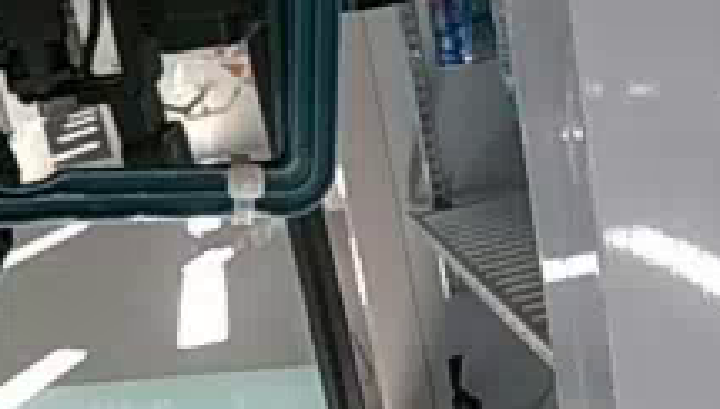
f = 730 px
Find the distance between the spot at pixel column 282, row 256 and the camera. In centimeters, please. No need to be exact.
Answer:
78 centimeters
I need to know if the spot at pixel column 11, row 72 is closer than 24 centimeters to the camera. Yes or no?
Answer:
no
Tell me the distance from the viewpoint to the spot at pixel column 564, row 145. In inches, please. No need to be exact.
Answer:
9 inches
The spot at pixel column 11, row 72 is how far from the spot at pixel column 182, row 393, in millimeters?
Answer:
527 millimeters
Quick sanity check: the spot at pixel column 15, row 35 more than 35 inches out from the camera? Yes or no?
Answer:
no
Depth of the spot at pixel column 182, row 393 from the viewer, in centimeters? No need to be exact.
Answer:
84 centimeters
